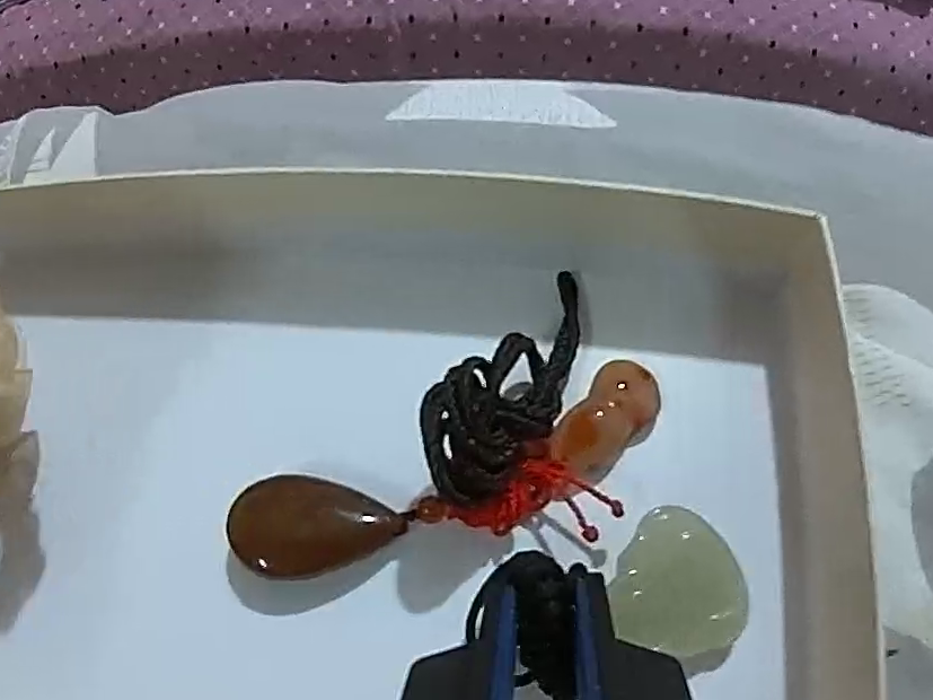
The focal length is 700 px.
[request] If a robot that mixes up left and right were told to grab the one on the right in this view, which of the pale green pendant near x=680, y=588 or the brown teardrop pendant near x=302, y=526 would it grab?
[reply] The brown teardrop pendant.
[request] If the gripper drifted off the brown teardrop pendant near x=302, y=526 and ended up over the pale green pendant near x=680, y=588, which way did it drift, right or left?
[reply] Right.
[request] Sorting detections by x descending, would the orange gourd come before or after an object sitting exactly at the image centre?
[reply] Before.
[request] In pixel coordinates with the origin at the top-left and y increasing downward, which has the smaller y value: the orange gourd or the brown teardrop pendant near x=302, y=526?
[reply] The orange gourd.
[request] Turned upside down by a half turn, would the image show the orange gourd in its left half?
[reply] Yes.
